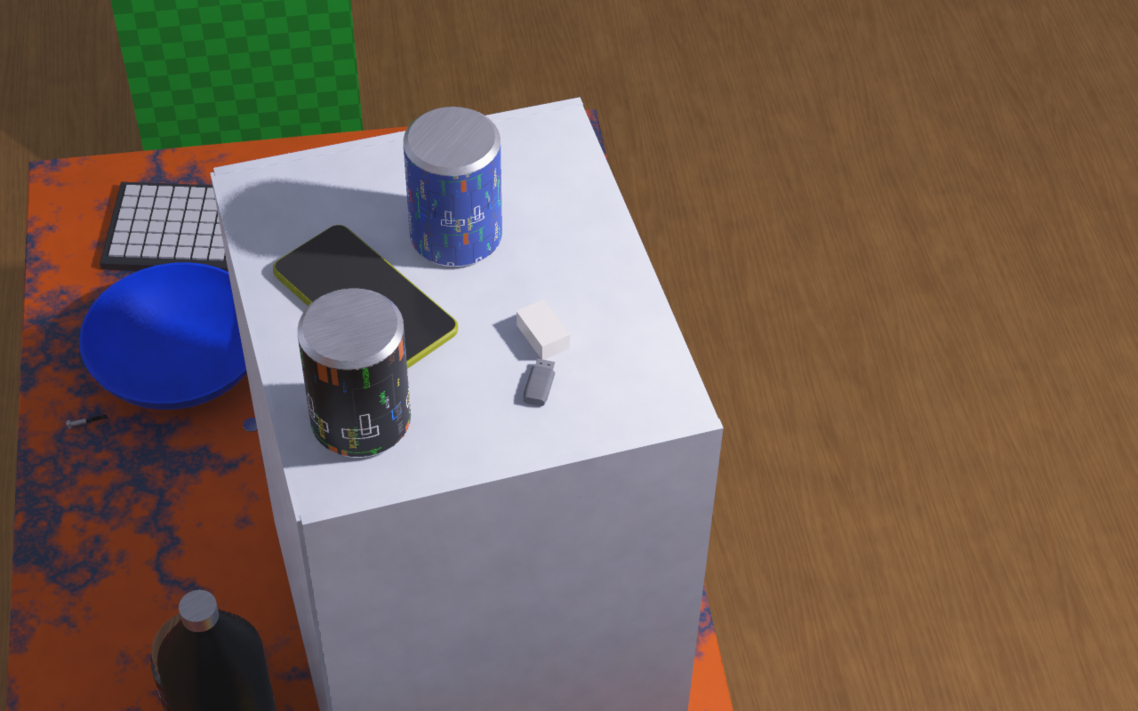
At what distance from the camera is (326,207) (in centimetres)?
155.7

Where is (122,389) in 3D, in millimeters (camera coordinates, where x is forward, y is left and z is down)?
(2053, 478, 37)

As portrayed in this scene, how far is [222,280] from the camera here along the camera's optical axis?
212.1cm

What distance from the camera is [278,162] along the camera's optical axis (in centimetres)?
158.9

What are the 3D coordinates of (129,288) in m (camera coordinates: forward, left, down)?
(2.114, 0.484, -0.074)

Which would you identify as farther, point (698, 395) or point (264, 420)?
point (264, 420)

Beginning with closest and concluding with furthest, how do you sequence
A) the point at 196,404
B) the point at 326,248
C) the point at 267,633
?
the point at 326,248 → the point at 267,633 → the point at 196,404

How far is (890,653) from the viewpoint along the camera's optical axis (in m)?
2.760

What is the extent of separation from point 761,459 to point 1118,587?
56.3cm

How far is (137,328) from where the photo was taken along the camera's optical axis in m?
2.117

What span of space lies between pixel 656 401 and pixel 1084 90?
7.623ft

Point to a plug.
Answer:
[539, 382]

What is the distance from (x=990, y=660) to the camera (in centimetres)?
275.5

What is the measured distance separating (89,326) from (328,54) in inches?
39.20

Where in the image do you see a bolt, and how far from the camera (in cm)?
(84,420), 204.0 cm

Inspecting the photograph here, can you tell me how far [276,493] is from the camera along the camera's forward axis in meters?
1.681

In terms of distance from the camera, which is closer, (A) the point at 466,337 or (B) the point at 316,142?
(A) the point at 466,337

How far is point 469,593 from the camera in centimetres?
149.1

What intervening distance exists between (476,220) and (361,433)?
20.7cm
